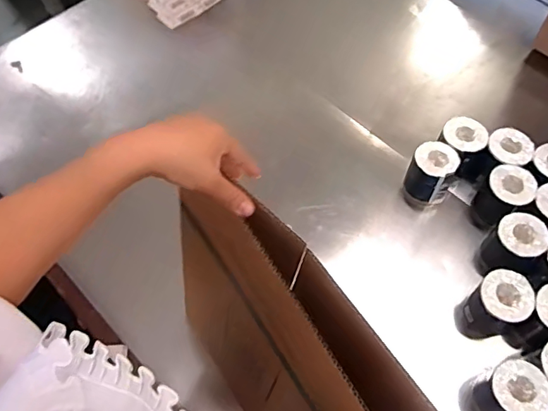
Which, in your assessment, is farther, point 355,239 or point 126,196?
point 355,239

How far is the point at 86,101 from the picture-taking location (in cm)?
118.7

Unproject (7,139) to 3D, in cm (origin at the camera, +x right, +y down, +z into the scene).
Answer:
(-66.7, -16.6, 122.2)

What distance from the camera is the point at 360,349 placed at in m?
0.448

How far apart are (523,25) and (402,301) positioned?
0.887 m

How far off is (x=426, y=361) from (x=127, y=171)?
856 mm

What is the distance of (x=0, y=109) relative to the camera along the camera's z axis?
4.068 feet

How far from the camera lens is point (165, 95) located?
1.170 meters

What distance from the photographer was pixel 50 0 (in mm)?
2120

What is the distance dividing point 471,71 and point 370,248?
23.29 inches

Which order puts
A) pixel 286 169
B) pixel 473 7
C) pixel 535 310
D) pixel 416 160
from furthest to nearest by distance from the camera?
pixel 473 7 > pixel 286 169 > pixel 416 160 > pixel 535 310

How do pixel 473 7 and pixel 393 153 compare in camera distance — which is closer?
pixel 393 153

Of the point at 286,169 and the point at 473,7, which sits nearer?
the point at 286,169

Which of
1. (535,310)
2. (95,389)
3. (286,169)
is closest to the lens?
(95,389)

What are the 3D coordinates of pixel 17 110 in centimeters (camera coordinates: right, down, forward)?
(-64.7, -23.9, 122.9)

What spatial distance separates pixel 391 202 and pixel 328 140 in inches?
7.87

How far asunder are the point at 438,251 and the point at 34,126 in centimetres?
101.2

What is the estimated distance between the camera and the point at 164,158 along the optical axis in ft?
1.420

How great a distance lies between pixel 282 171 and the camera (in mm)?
1117

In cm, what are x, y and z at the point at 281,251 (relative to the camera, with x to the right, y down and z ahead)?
(0.8, 4.7, 48.8)

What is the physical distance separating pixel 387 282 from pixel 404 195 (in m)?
0.200

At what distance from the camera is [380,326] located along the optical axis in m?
1.068

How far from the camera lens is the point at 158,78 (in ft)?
3.934
